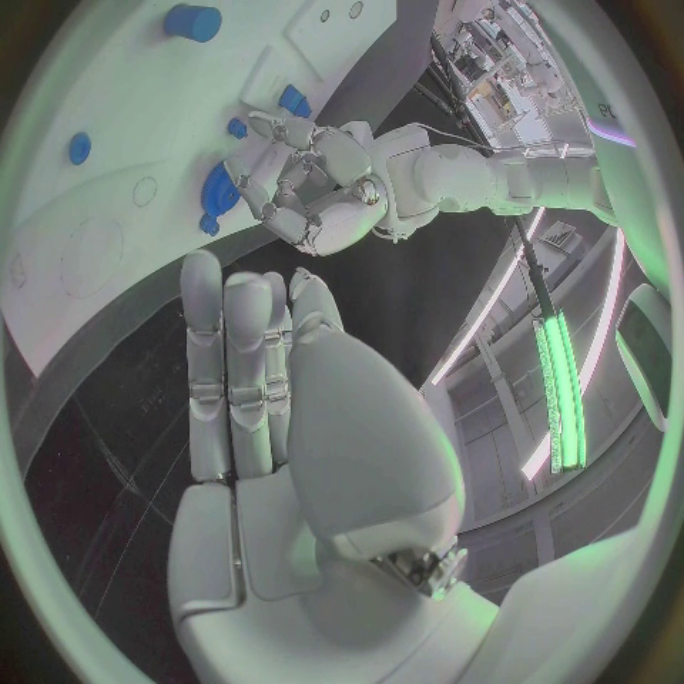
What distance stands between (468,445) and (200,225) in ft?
9.443

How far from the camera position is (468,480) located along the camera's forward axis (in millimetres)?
1734

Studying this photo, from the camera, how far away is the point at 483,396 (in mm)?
2157

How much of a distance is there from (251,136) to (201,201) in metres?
0.086

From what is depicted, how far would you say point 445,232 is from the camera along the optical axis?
829 millimetres

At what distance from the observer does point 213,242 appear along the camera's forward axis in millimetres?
252

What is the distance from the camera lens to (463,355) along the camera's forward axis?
2578 millimetres

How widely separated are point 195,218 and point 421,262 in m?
0.971

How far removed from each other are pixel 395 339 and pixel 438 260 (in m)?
0.428

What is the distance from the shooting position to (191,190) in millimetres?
147

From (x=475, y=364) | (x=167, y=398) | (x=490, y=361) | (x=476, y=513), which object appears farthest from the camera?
(x=475, y=364)

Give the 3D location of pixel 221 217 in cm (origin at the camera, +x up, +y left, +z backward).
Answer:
(14.6, 16.7, -23.2)

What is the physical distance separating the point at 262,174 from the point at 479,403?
2.983 meters

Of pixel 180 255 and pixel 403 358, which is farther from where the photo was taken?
pixel 403 358

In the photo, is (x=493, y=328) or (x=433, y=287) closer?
(x=433, y=287)

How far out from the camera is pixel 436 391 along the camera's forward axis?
7.448 ft

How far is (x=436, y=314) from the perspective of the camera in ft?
3.296

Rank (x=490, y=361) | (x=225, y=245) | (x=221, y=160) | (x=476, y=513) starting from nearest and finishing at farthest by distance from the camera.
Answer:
(x=221, y=160) → (x=225, y=245) → (x=476, y=513) → (x=490, y=361)

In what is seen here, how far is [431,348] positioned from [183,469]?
129.6 cm

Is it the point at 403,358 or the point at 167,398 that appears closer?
the point at 167,398

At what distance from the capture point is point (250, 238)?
36.7cm

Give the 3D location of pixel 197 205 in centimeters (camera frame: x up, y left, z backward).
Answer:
(12.7, 16.2, -17.1)

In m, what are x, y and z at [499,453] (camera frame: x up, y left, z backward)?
(-1.040, -1.887, -1.596)
